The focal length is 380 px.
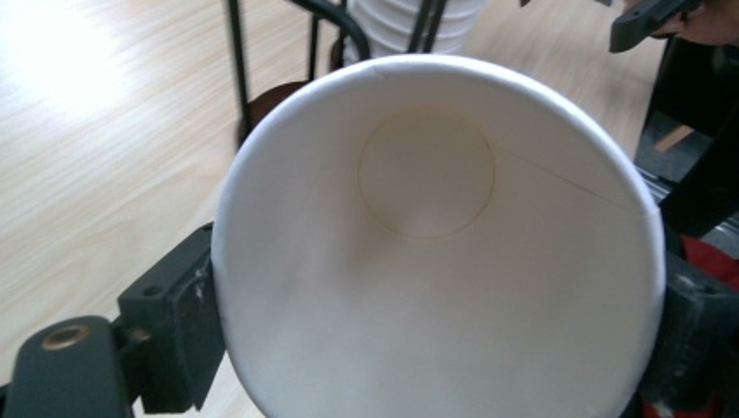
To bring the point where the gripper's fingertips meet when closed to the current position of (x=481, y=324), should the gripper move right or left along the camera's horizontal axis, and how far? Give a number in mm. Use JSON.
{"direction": "right", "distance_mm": 19}

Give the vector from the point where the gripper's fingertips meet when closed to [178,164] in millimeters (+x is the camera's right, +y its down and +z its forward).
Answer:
(-127, -34, 118)

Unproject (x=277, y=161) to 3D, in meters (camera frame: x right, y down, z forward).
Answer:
(-0.018, -0.010, 0.076)

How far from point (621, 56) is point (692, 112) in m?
1.174

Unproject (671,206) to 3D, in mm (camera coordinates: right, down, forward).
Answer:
(392, -2, 483)

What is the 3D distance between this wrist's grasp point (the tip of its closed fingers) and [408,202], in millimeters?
16

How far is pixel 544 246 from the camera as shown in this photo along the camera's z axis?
9.2cm

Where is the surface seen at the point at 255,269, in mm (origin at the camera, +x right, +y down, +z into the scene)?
(-25, 14, 85)

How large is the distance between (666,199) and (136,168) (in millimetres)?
595

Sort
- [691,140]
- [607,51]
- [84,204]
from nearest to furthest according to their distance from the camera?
1. [84,204]
2. [607,51]
3. [691,140]

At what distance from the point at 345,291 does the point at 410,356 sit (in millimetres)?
25

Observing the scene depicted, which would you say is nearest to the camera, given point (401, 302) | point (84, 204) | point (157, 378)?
point (157, 378)

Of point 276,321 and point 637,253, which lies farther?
point 276,321

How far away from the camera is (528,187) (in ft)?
0.313

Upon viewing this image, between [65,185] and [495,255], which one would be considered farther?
[65,185]

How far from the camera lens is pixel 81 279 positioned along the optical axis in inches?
7.34

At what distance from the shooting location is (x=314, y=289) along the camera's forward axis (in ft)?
0.327

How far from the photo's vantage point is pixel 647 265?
0.224 ft

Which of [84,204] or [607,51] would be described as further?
[607,51]

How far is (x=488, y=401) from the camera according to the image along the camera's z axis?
0.088 m

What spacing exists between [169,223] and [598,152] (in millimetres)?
211

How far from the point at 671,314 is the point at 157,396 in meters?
0.093

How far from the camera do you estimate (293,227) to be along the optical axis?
9.4 centimetres

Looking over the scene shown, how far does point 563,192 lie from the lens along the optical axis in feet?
0.277

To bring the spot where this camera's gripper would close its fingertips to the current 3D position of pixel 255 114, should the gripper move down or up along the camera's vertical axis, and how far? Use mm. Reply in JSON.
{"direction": "up", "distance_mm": 69}

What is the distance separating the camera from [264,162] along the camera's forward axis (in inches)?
2.87
